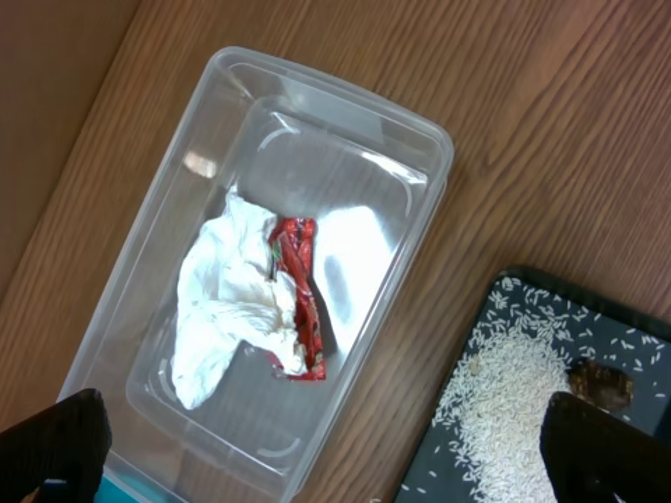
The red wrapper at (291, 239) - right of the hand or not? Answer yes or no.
no
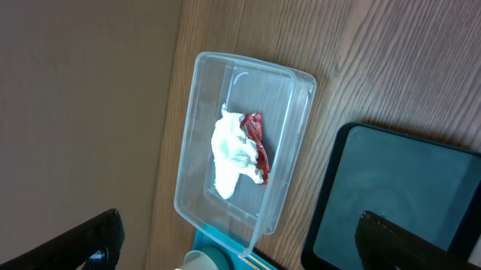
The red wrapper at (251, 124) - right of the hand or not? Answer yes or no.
yes
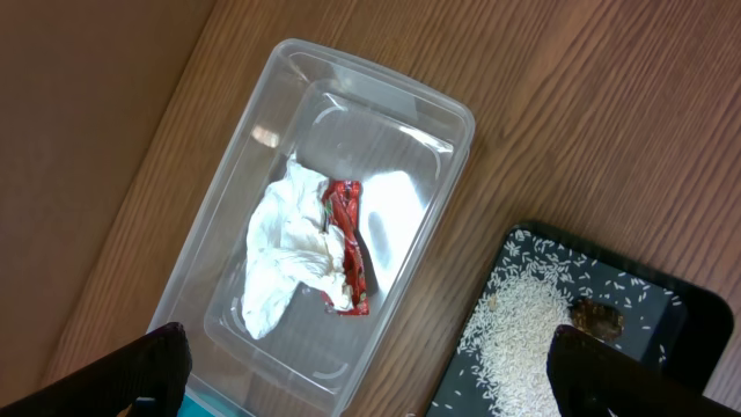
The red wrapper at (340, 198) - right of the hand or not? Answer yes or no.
no
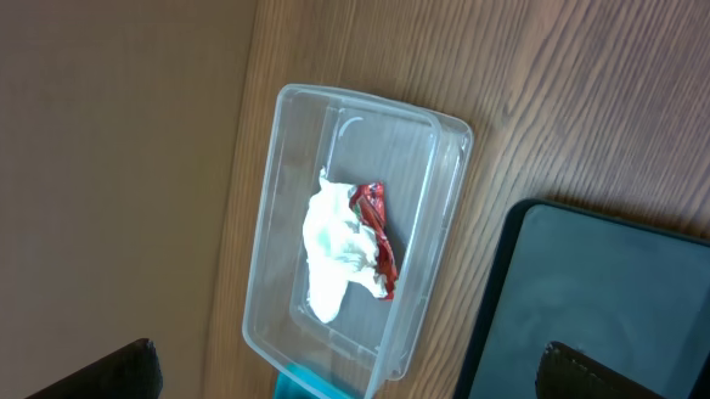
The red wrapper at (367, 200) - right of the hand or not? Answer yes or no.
yes
